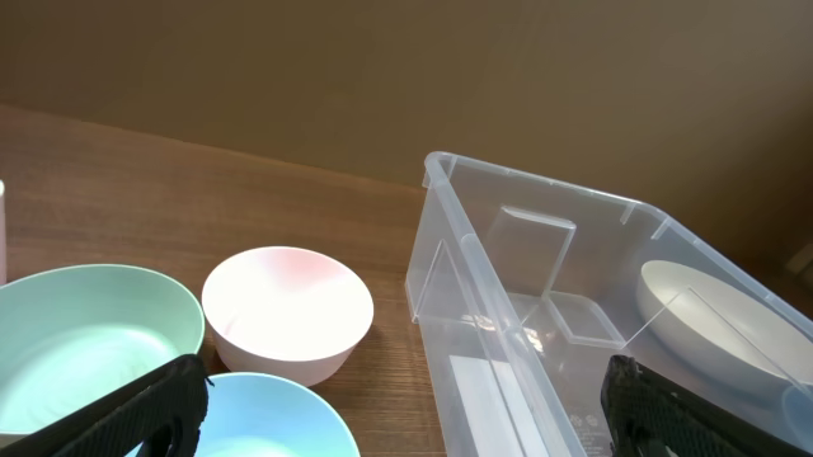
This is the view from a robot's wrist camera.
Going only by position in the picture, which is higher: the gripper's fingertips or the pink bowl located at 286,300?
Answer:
the pink bowl located at 286,300
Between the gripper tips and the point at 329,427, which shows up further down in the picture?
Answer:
the point at 329,427
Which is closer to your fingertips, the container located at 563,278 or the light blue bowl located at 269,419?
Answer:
the light blue bowl
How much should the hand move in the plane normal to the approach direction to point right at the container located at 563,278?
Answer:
right by 18.2 centimeters; down by 19.1 centimeters
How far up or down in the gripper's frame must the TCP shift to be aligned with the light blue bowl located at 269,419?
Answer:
down by 13.3 centimeters
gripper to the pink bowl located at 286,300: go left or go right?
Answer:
left
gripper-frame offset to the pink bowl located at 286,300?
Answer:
left by 10.1 centimeters; down by 13.2 centimeters; forward by 21.2 centimeters
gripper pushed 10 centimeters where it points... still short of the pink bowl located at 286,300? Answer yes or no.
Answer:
yes
